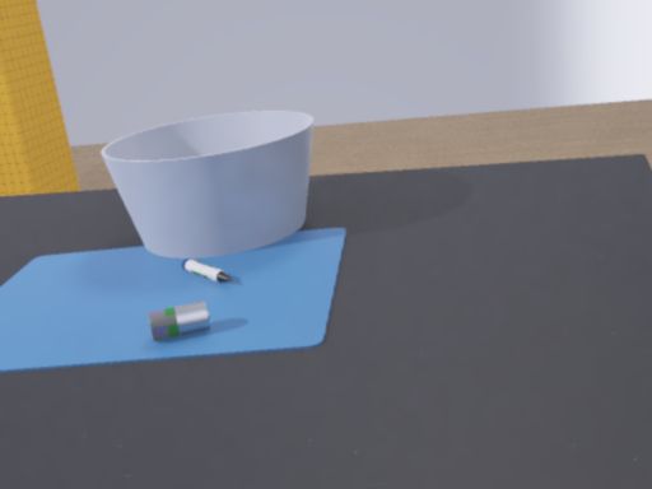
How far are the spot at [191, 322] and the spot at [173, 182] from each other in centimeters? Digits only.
21.3
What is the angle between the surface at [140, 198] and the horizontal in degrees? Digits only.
77
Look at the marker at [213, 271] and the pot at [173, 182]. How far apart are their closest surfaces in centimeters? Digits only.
2.9
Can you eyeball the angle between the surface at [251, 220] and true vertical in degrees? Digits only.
13
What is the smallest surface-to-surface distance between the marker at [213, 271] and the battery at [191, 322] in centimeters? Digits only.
8.5
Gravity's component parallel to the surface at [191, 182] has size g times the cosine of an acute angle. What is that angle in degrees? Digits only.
12
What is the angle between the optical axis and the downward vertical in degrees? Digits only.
71
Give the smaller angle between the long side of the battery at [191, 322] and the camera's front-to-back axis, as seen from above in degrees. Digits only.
79
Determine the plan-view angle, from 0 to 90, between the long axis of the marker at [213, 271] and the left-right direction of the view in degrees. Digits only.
50
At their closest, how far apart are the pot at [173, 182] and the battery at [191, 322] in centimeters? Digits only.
17.6
